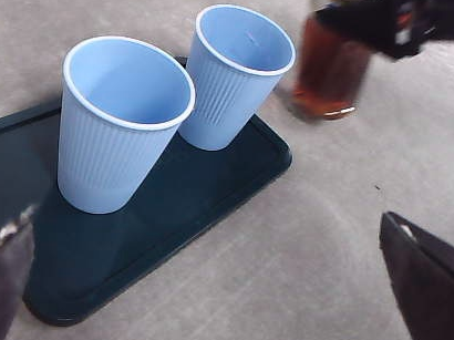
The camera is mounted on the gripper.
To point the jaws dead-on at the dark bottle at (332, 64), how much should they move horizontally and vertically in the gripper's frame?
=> You'd move 12.2cm to the right and 6.2cm down.
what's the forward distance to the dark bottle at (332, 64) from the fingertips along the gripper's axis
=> Something like 37.5cm.
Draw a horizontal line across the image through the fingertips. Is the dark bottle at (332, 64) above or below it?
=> In the image, the dark bottle at (332, 64) is above the fingertips.
